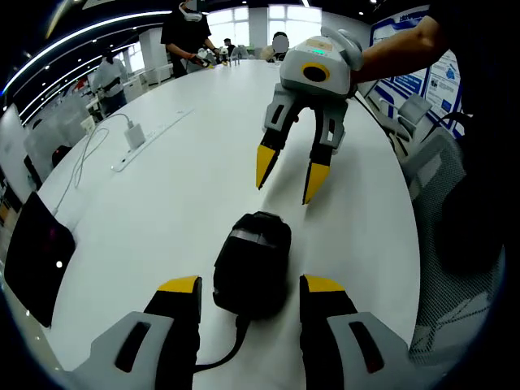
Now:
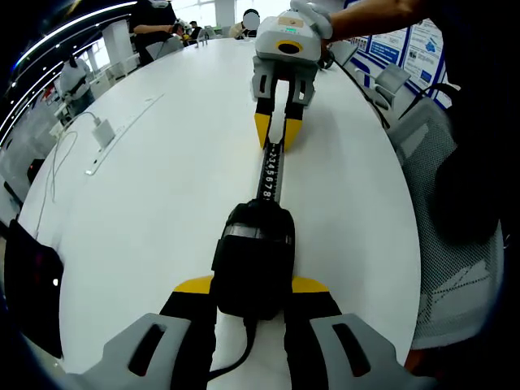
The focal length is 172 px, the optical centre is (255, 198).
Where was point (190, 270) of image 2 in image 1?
[197, 269]
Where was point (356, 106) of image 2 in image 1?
[373, 137]
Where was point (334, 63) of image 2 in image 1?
[357, 92]
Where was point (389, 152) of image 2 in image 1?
[400, 183]
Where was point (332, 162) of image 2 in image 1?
[342, 189]
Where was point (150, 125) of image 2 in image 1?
[179, 137]
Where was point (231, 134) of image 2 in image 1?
[252, 155]
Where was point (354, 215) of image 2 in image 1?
[357, 240]
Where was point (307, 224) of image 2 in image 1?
[310, 244]
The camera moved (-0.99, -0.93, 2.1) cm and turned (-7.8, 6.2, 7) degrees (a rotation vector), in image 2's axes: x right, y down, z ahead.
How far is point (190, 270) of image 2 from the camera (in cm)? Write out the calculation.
In image 1: (197, 269)
Lens distortion: too large to triangulate
Depth by eye: about 16.2 cm
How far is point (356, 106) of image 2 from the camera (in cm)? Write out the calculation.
In image 1: (373, 137)
Lens distortion: too large to triangulate
Depth by eye: about 35.0 cm
